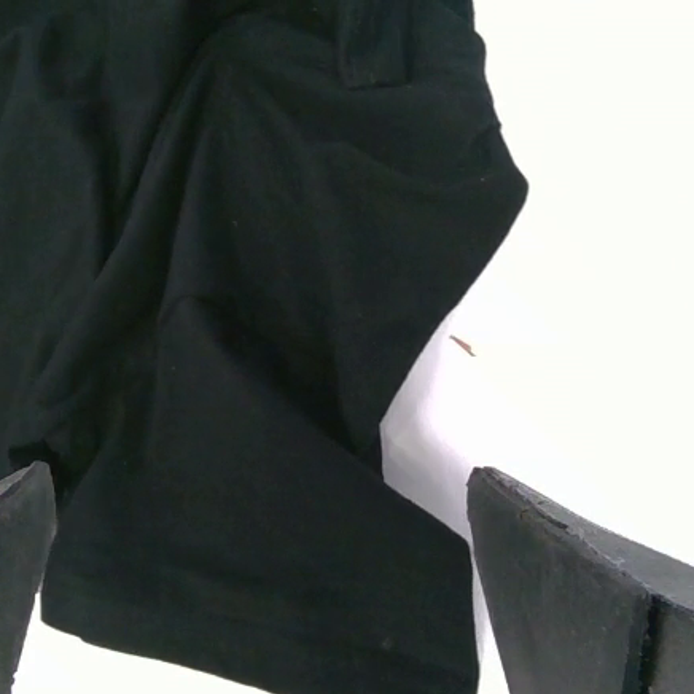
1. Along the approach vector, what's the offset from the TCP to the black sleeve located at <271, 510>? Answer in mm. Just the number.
55
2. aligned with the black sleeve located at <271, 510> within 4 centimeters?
nope
